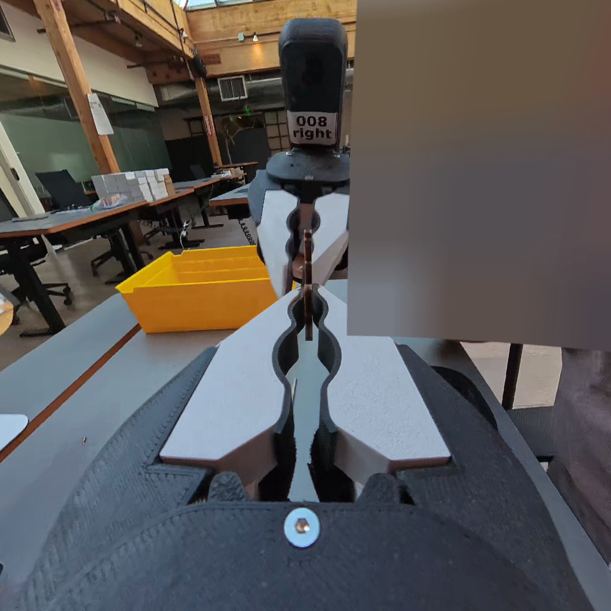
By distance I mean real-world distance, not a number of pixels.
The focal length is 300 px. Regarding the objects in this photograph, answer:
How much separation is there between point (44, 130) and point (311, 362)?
6.572 meters

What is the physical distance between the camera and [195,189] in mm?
4127

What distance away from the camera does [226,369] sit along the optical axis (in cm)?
8.7

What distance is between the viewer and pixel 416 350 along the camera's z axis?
46.2cm

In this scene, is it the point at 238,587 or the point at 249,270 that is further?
the point at 249,270

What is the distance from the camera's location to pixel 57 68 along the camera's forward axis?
504.1cm

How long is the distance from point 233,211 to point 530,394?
1.781 meters

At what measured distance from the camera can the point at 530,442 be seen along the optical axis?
1.415 feet

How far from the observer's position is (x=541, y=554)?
4.8 cm

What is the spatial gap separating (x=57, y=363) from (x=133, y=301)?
6.41 inches

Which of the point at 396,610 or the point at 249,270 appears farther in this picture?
the point at 249,270

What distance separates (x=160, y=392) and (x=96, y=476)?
0.075 feet

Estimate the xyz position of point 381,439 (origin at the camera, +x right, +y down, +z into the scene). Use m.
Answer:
(0.017, 0.030, 0.067)

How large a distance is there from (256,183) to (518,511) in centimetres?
24.6

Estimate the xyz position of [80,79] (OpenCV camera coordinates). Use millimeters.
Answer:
(-2642, -2649, 3714)

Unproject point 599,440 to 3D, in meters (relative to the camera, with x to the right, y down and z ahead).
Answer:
(0.245, 0.112, 0.244)

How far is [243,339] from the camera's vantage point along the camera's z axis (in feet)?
0.326

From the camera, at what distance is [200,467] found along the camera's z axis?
0.063m

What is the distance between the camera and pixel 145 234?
4.916 m

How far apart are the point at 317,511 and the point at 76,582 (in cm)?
3.7
